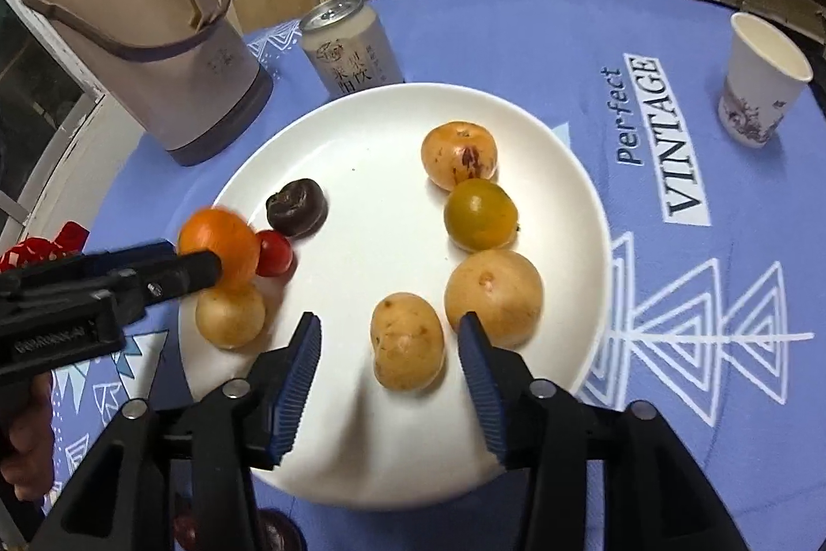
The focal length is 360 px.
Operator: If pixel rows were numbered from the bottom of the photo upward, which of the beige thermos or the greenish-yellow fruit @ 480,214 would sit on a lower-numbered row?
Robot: the greenish-yellow fruit
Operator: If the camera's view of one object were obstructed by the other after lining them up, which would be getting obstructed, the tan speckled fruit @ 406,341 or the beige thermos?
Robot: the beige thermos
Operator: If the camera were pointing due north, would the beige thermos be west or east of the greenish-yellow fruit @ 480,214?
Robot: west
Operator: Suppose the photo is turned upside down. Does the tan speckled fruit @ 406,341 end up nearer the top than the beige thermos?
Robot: yes
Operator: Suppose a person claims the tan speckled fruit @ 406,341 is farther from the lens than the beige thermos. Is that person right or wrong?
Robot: wrong
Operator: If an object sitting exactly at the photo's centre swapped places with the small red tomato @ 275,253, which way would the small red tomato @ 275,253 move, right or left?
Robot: right
